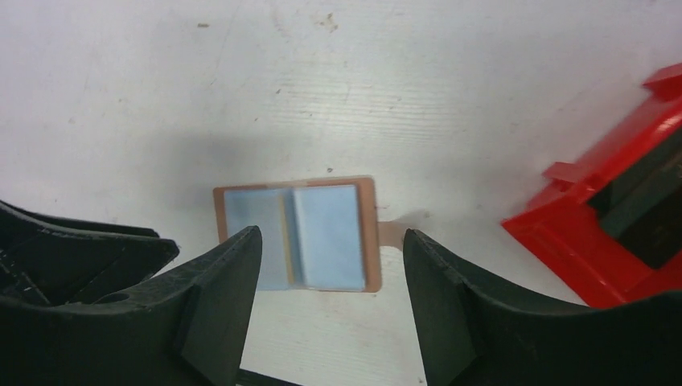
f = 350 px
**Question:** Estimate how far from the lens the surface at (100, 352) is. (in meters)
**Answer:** That's 0.052 meters.

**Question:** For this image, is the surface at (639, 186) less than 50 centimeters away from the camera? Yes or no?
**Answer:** yes

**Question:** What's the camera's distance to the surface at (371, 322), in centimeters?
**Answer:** I'd say 32.7 centimeters.

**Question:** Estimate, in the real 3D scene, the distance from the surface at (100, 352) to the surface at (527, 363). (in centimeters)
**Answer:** Roughly 6.7 centimeters in a straight line.

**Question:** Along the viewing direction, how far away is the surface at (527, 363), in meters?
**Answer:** The camera is 0.057 meters from the surface at (527, 363).

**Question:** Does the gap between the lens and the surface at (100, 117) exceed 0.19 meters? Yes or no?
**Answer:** yes

